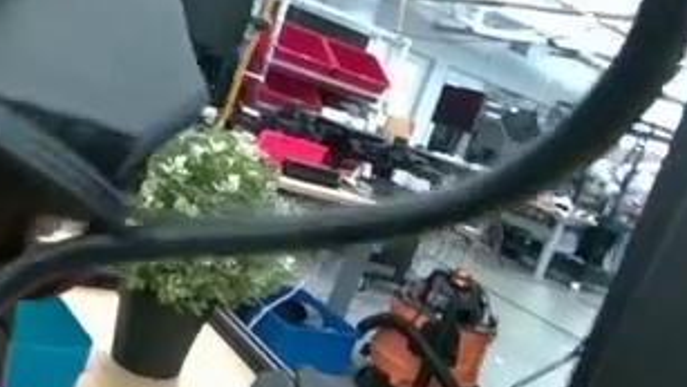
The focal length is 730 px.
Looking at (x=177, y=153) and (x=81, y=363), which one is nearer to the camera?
(x=81, y=363)

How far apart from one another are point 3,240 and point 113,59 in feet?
0.16

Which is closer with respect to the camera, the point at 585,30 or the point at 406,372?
the point at 406,372

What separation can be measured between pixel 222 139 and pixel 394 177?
3.22m

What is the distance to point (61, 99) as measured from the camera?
12.9cm

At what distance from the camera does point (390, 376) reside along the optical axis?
275.0cm

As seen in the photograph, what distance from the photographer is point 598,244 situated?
18.075 feet

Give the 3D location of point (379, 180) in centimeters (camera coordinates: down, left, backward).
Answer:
(-5.8, -15.7, -363.0)

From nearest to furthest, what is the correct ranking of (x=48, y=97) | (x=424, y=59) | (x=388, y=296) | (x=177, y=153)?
(x=48, y=97) → (x=177, y=153) → (x=388, y=296) → (x=424, y=59)

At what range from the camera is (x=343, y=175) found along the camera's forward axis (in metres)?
3.24

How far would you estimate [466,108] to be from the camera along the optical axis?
4305 millimetres

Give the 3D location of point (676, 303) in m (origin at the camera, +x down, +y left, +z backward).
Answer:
(0.316, -0.921, -2.191)

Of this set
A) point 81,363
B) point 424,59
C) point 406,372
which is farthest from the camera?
point 424,59

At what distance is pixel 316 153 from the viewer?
3.00 m

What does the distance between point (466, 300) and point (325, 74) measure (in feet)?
5.46

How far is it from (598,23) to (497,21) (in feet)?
2.12

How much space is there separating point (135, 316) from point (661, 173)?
2268mm

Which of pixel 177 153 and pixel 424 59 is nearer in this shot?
pixel 177 153

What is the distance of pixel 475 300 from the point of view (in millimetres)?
2739

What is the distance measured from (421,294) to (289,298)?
1.684ft

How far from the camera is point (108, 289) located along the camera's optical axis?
0.72 meters

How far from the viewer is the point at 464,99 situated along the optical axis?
169.56 inches

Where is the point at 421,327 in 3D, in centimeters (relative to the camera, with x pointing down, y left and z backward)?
(50.0, -28.0, -272.9)
